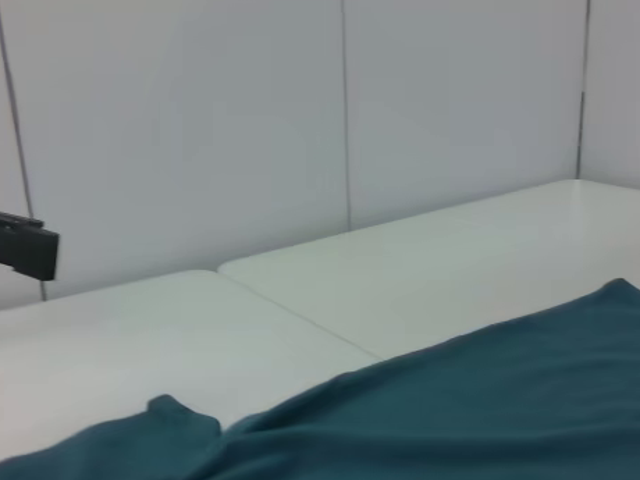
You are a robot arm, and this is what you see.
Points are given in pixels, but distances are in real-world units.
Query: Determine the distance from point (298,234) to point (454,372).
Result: I'd say 16.2 inches.
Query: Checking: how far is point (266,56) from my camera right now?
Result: Roughly 37.0 inches from the viewpoint.
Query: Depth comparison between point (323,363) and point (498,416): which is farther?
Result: Point (323,363) is farther.
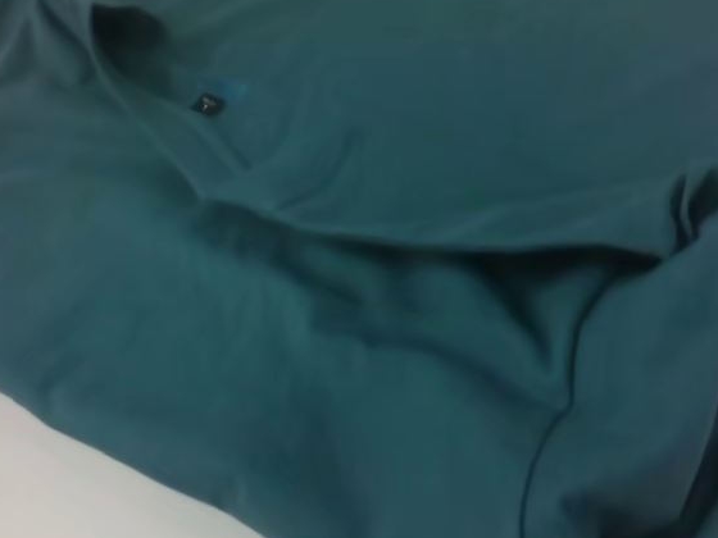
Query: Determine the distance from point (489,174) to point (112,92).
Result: I'd say 8.8 inches.
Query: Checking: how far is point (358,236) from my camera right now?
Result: Roughly 12.9 inches from the viewpoint.
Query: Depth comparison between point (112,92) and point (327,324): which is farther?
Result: Point (112,92) is farther.
